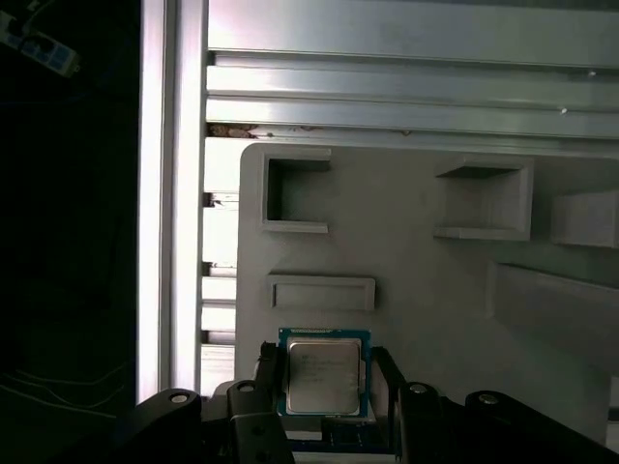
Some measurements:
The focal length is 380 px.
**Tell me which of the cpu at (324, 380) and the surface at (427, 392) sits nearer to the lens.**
The surface at (427, 392).

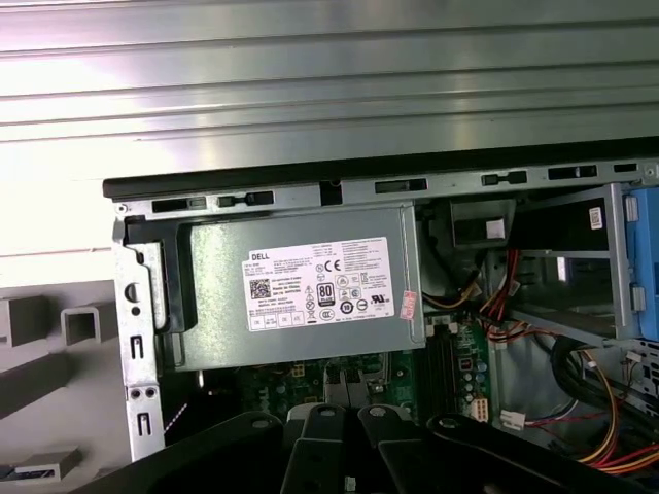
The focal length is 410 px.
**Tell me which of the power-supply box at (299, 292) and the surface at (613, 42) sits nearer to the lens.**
The power-supply box at (299, 292).

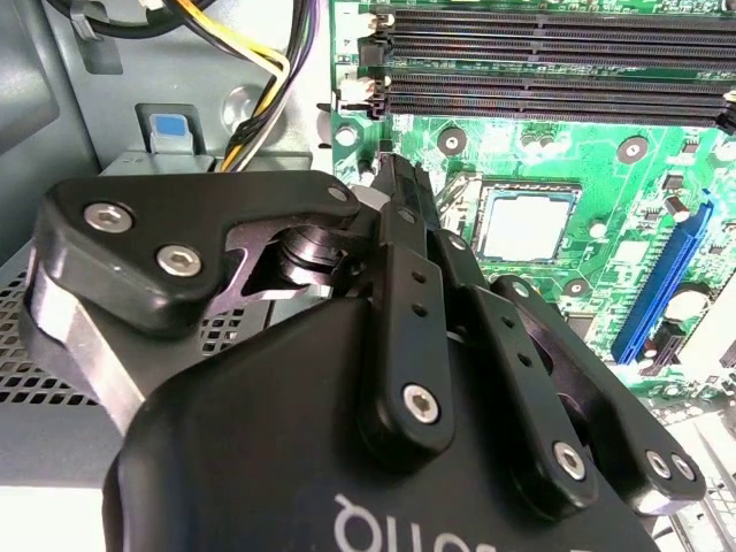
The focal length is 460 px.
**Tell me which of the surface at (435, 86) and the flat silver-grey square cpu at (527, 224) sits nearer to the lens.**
The surface at (435, 86).

